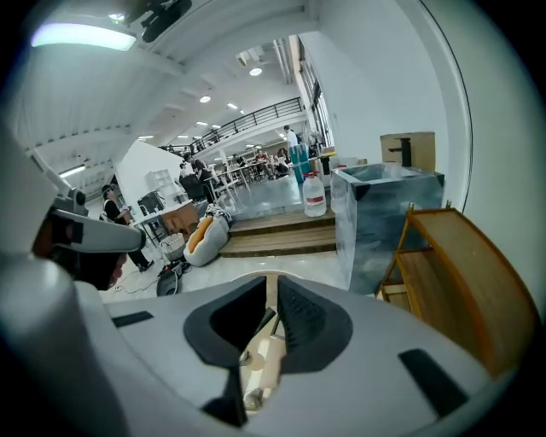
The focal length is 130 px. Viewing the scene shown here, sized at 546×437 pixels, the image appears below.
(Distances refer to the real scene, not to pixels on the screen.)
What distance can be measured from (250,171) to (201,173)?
2.893m

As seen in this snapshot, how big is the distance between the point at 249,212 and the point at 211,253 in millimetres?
861

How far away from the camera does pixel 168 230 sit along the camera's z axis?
85.39 inches

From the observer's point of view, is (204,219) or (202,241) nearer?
(202,241)

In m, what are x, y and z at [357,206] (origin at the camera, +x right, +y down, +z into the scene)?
(0.360, -0.039, 0.486)

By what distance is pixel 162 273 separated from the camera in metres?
1.417

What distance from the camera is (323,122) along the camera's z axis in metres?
3.588

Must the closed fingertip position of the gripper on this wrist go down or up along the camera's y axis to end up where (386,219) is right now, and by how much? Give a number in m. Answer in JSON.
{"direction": "up", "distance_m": 0.033}

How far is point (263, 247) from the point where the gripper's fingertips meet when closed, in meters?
1.400

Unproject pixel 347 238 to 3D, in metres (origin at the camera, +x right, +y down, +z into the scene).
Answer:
(0.450, 0.139, 0.703)

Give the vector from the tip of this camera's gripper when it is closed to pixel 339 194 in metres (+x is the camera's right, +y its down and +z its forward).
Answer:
(0.431, -0.185, 0.644)

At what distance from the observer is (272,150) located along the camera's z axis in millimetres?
6751

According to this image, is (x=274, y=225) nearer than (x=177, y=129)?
Yes

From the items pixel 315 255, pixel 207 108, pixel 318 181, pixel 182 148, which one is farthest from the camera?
pixel 182 148

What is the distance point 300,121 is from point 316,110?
5.608ft

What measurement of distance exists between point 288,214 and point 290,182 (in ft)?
5.688

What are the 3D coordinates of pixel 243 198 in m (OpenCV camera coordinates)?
(-0.704, -0.414, 3.113)

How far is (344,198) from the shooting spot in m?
0.669

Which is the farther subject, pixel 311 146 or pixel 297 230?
pixel 311 146

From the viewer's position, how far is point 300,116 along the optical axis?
5363 millimetres

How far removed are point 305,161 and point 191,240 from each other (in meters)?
2.662

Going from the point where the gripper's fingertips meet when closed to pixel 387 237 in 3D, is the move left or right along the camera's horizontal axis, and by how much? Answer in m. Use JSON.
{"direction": "right", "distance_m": 0.575}

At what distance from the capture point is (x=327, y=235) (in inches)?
52.08

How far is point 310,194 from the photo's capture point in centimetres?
145.9

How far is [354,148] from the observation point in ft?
4.793

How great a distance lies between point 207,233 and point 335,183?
1.491 m

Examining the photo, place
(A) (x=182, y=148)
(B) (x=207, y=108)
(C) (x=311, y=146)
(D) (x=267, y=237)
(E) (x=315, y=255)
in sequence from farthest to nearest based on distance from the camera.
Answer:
(A) (x=182, y=148) > (B) (x=207, y=108) > (C) (x=311, y=146) > (D) (x=267, y=237) > (E) (x=315, y=255)
